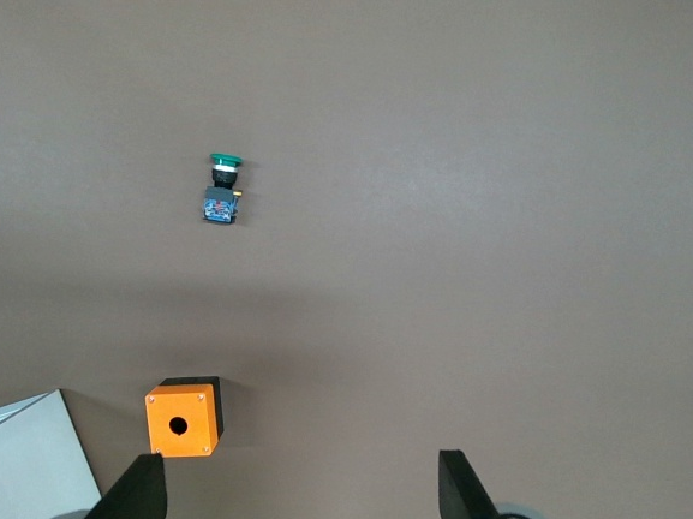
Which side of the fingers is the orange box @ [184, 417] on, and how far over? Probably 15.9 cm to the left.
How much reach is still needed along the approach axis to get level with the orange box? 36.4 cm in the pointing direction.
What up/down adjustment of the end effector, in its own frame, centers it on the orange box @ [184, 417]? Move 13.1 cm down.
